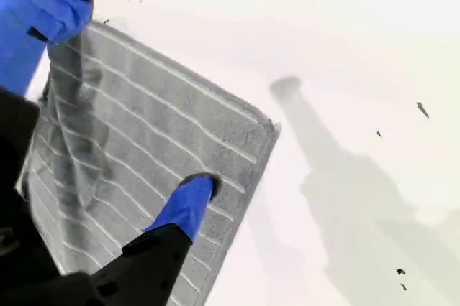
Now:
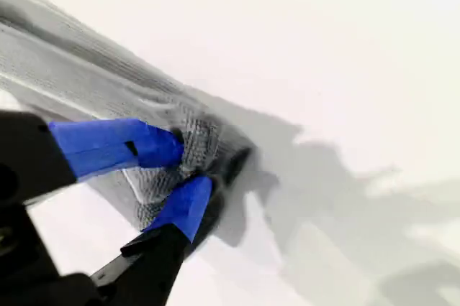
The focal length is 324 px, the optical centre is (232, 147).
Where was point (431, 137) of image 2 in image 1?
out of view
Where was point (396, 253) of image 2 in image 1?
out of view
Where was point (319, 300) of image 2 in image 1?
out of view
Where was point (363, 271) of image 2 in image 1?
out of view
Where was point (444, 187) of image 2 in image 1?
out of view
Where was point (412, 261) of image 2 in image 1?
out of view
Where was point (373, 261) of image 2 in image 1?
out of view
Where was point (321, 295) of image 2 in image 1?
out of view
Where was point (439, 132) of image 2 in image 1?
out of view
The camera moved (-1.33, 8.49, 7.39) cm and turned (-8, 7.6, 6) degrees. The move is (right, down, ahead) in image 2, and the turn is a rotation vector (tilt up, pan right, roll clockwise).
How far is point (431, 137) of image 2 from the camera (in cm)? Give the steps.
Same point in image 1: out of view, so can't triangulate
Depth by eye ≈ 13.4 cm
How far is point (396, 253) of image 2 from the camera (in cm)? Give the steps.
Same point in image 1: out of view, so can't triangulate
Depth by eye ≈ 15.1 cm
